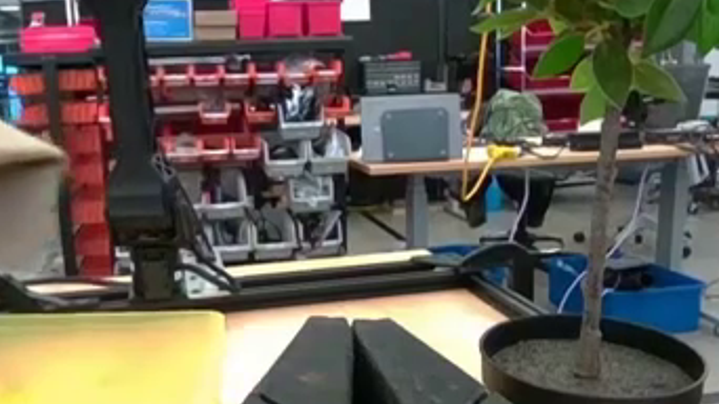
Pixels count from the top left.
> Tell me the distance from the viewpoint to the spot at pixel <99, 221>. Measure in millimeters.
2531 mm
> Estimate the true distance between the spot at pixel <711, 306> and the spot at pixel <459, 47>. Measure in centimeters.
254.1 cm
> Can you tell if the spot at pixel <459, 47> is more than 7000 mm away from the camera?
no
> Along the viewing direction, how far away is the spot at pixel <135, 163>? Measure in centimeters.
70.2 cm
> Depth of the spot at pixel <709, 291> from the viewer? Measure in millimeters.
3486 mm
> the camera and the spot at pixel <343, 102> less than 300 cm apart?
yes
